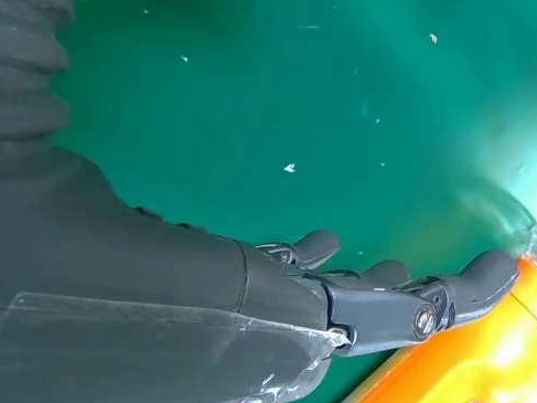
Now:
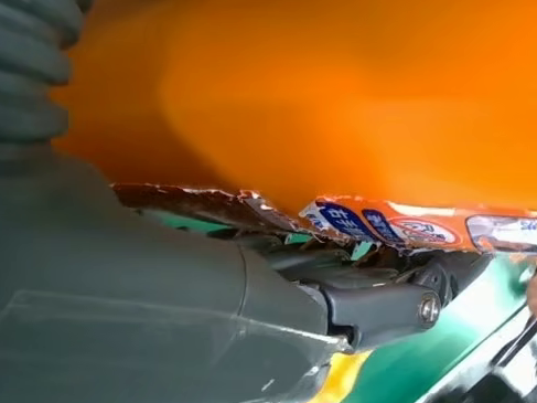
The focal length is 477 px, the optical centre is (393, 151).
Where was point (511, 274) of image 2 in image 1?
out of view
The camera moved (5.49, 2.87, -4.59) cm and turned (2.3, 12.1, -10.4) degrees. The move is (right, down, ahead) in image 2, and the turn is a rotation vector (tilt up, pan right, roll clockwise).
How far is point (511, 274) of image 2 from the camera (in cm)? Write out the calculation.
Same point in image 1: out of view, so can't triangulate
Depth by eye ≈ 66.6 cm
